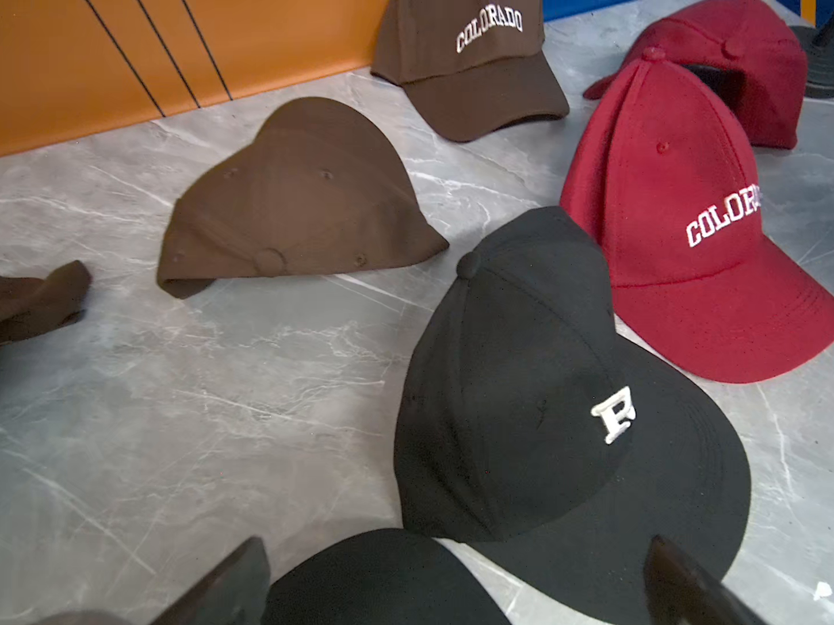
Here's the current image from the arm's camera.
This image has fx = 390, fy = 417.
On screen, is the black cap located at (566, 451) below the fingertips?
no
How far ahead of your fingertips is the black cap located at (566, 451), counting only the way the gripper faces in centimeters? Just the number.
9.4
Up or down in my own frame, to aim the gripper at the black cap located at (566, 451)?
down
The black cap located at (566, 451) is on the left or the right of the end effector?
right
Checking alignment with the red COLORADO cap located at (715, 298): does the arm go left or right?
right
